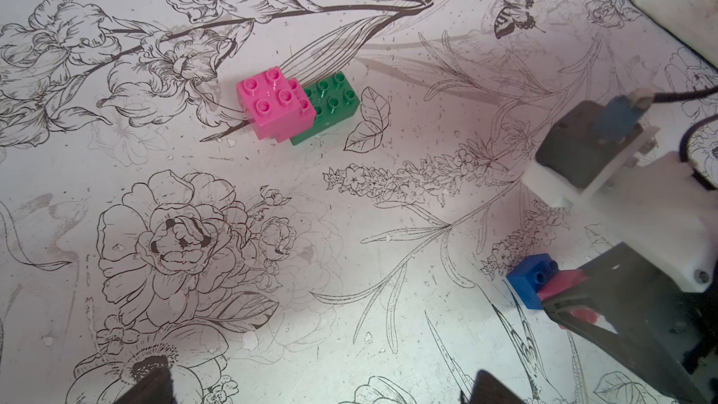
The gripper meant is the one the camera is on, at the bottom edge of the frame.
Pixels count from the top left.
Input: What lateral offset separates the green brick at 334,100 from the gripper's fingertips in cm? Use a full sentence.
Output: The left-right offset of the green brick at 334,100 with respect to the end effector is 1.0 cm to the right.
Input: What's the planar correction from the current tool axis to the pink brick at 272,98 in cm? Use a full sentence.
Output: Before approaching the pink brick at 272,98, the arm must first move 3.2 cm to the left and 6.4 cm up.
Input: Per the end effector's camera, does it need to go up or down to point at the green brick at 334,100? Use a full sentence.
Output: In the wrist camera image, pointing straight at the green brick at 334,100 requires the gripper to move up.
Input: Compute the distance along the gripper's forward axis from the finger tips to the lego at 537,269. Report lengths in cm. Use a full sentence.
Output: The axial distance from the jaws to the lego at 537,269 is 13.5 cm.
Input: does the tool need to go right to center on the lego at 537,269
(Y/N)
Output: Y
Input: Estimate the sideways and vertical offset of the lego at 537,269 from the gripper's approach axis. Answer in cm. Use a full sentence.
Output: The gripper should go 17.3 cm to the right and 5.7 cm down.
